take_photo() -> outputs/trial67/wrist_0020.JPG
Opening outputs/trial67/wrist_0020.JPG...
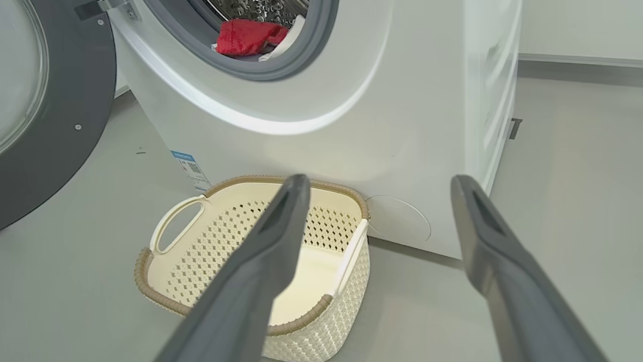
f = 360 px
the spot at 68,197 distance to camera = 40 inches
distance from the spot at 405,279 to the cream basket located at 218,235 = 12 inches
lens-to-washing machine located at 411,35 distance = 13 inches
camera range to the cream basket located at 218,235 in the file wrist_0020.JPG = 24 inches
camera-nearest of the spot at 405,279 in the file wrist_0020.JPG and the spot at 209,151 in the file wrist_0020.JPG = the spot at 405,279 in the file wrist_0020.JPG
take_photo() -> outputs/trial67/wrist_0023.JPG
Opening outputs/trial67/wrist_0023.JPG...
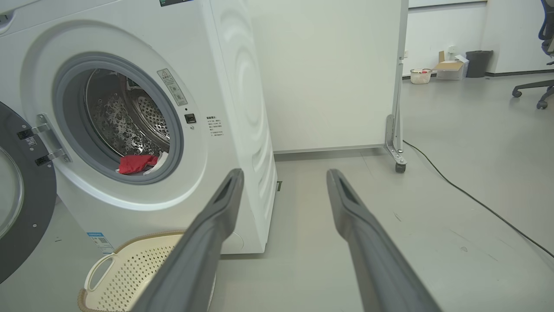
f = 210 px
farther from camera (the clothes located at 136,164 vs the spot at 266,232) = the spot at 266,232
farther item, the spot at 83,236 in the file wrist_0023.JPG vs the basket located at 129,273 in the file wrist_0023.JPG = the spot at 83,236 in the file wrist_0023.JPG
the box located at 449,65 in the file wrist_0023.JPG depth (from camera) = 94 inches
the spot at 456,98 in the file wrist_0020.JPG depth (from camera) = 14 inches
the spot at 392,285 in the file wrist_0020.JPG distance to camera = 22 inches
